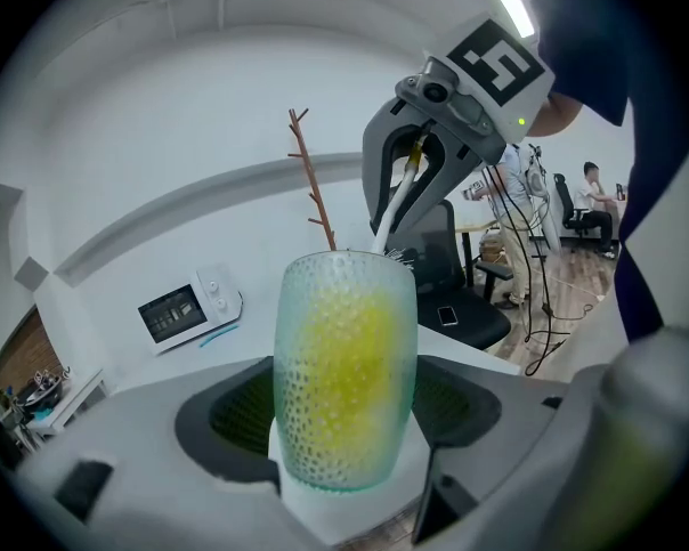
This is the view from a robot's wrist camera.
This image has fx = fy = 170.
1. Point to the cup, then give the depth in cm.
(x=346, y=371), 6.1cm
